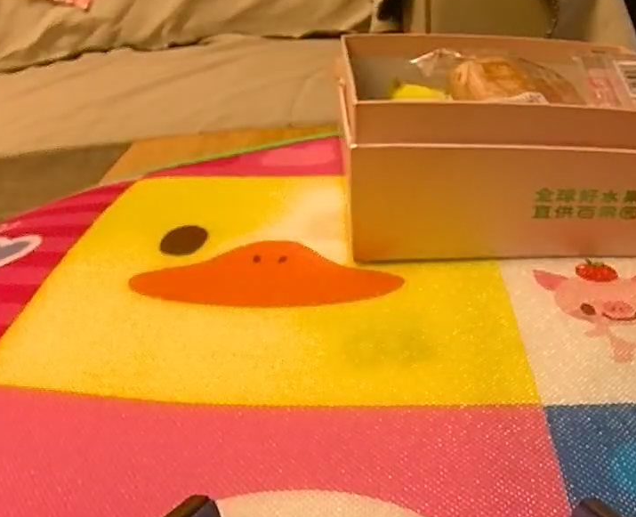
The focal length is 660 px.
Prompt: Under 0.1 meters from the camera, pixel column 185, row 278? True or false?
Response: false

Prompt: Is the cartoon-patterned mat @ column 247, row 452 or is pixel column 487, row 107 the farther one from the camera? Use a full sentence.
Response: Comparing how far the cartoon-patterned mat @ column 247, row 452 and pixel column 487, row 107 are from the camera, the farther is pixel column 487, row 107.

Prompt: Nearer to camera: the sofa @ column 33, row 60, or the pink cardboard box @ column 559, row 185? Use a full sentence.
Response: Measured from the camera, the closer of the sofa @ column 33, row 60 and the pink cardboard box @ column 559, row 185 is the pink cardboard box.

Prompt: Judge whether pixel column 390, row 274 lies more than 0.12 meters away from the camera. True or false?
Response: true

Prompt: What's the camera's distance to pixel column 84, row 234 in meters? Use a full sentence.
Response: Pixel column 84, row 234 sits 0.305 meters from the camera.

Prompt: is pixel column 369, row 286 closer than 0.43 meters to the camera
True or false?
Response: true

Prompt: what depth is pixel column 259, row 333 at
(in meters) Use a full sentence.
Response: From the look of it, pixel column 259, row 333 is 0.228 meters from the camera.

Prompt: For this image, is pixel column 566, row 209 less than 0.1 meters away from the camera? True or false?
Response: false

